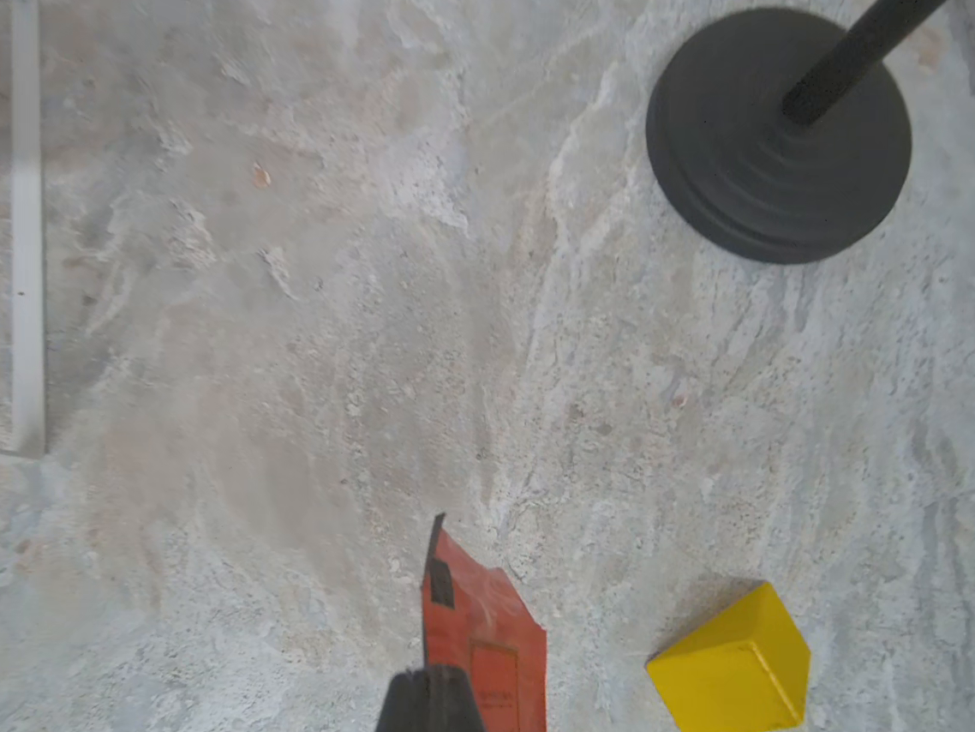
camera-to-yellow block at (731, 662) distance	7.8 in
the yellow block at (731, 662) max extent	2.1 in
